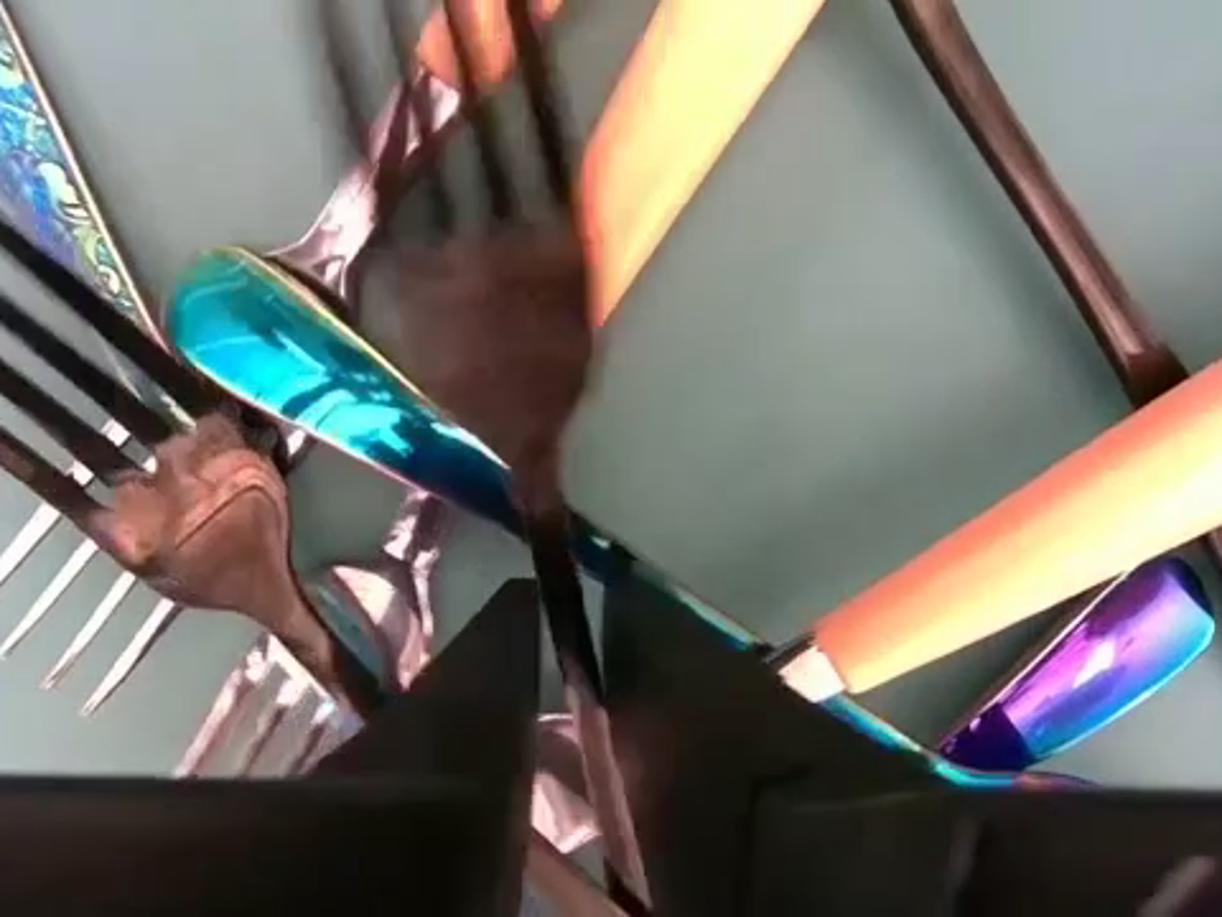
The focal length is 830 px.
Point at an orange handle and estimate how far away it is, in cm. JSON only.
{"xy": [1190, 462], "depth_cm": 9.6}
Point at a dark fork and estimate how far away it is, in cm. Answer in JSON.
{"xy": [189, 520], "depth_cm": 9.7}
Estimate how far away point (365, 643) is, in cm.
11.4
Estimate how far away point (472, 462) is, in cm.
9.9
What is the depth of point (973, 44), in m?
0.103
